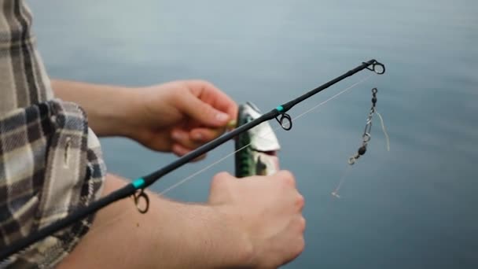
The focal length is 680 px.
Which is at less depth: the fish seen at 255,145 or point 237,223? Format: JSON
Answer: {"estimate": "point 237,223"}
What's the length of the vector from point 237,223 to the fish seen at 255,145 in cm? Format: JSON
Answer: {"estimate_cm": 24.2}
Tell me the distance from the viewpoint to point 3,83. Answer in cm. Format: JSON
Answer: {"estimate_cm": 50.8}
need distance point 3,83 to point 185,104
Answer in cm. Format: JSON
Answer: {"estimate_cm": 40.1}
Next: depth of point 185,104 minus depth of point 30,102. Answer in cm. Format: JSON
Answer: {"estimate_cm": 37.2}
